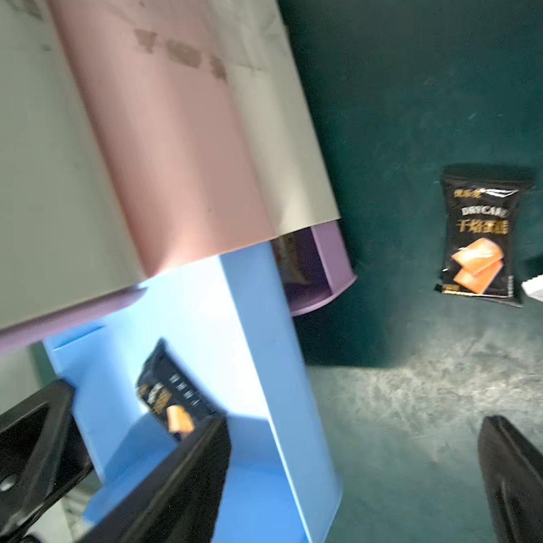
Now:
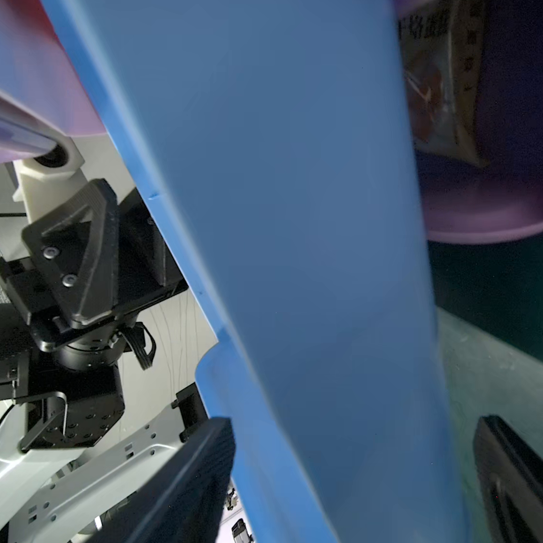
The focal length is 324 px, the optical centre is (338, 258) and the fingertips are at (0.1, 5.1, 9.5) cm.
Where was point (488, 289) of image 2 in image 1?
[322, 341]
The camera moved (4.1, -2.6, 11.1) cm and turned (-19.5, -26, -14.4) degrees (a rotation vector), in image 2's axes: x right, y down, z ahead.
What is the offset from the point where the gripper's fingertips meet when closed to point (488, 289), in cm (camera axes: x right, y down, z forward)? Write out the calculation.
In image 1: (322, 341)
Lens distortion: small, but non-square pixels can throw off triangulation
Estimated depth ~ 16.0 cm
Right of the camera = (x - centre x) * depth / focal length = (488 - 338) * 16.0 / 324 = 7.4 cm
Down from the camera = (y - centre y) * depth / focal length = (289 - 258) * 16.0 / 324 = 1.5 cm
Offset = (right, down, depth) - fingertips = (7.4, 1.5, 16.0) - (0.1, 5.1, 9.5) = (7.3, -3.6, 6.5) cm
Would closing now pinch that exact spot? no
